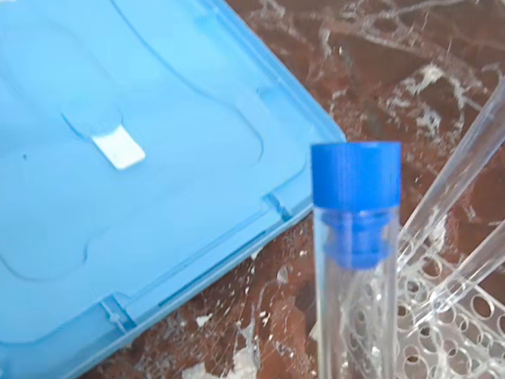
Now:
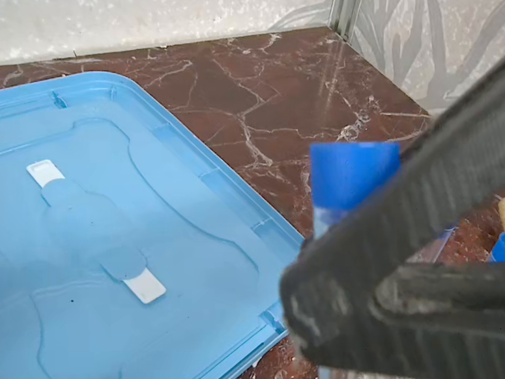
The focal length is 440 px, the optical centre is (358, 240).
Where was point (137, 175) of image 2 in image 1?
[112, 7]
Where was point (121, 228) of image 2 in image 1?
[90, 72]
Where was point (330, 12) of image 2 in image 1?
out of view
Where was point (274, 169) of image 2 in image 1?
[287, 22]
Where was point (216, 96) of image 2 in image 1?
out of view
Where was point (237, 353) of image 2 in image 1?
[232, 241]
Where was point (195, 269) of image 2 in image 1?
[183, 133]
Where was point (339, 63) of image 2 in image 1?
out of view
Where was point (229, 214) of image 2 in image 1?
[229, 69]
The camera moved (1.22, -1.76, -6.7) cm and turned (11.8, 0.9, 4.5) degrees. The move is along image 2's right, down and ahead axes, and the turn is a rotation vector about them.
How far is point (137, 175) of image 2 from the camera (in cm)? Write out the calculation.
Same point in image 1: (112, 7)
Lens distortion: small, but non-square pixels can throw off triangulation
Depth: about 39.7 cm
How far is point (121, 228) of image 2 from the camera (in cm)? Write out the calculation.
Same point in image 1: (90, 72)
Lens distortion: small, but non-square pixels can throw off triangulation
Depth: about 35.6 cm
